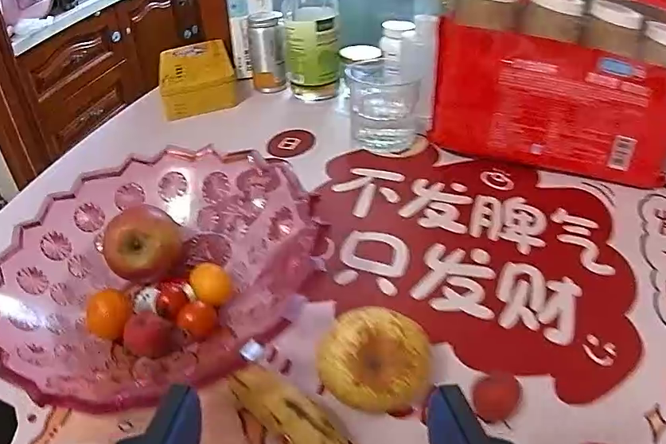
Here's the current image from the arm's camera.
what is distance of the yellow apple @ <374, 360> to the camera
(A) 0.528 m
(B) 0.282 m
B
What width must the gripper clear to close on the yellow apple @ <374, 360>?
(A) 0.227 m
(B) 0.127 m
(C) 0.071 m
C
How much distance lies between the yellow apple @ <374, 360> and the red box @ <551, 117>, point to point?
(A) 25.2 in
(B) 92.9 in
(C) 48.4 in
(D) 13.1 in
D
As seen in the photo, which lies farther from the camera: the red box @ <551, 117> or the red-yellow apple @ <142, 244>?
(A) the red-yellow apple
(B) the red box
B
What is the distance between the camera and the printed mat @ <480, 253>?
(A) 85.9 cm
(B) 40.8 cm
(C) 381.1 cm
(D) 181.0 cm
B
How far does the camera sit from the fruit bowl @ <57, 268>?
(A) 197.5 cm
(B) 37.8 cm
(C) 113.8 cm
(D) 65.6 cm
B
